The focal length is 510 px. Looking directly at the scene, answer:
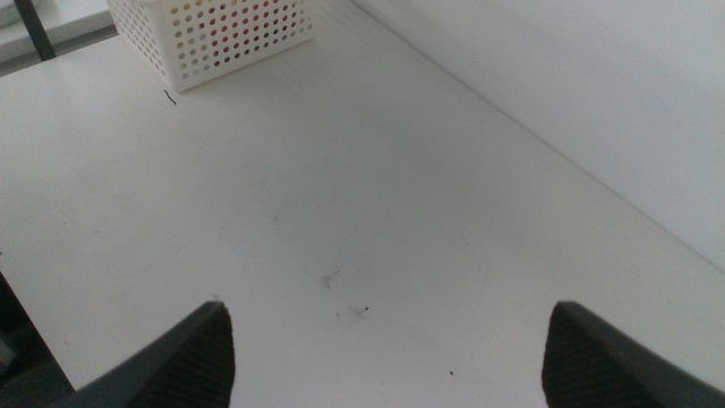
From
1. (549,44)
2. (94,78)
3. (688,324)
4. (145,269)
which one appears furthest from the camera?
(94,78)

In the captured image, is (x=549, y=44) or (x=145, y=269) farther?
(x=549, y=44)

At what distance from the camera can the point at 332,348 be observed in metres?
0.492

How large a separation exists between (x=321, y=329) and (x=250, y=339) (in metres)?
0.068

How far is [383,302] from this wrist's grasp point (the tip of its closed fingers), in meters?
0.415

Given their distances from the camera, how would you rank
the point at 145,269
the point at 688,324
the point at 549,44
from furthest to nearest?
the point at 549,44 → the point at 688,324 → the point at 145,269

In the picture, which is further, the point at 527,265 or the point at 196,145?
the point at 196,145

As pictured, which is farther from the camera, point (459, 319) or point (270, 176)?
point (270, 176)

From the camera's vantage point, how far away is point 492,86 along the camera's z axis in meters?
0.726

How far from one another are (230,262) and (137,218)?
115 mm

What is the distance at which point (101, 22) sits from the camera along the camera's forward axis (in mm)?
746

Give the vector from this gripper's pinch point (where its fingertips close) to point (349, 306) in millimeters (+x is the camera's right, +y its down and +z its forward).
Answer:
(-13, 70, 402)

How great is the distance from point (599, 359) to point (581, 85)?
599 mm

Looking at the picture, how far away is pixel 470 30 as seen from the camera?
2.309ft

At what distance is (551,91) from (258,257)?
421mm

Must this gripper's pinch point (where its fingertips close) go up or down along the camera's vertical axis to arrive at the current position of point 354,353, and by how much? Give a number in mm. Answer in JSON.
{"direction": "down", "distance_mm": 108}

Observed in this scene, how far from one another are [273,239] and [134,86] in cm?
29.9

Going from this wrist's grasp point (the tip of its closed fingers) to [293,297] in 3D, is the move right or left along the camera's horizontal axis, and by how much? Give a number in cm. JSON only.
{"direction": "left", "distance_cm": 6.9}

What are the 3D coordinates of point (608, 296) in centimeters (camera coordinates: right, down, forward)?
(28.0, 9.9, 56.8)

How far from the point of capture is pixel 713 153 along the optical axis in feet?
1.778

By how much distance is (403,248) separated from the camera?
572 mm

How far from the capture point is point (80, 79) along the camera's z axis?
0.665 meters

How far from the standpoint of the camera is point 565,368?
0.350ft

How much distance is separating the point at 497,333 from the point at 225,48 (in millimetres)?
481

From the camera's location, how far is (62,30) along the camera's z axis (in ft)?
2.352

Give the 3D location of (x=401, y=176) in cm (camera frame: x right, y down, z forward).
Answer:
(5.8, -3.8, 63.8)

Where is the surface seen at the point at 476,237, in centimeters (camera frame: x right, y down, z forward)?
(14.0, 3.6, 59.3)
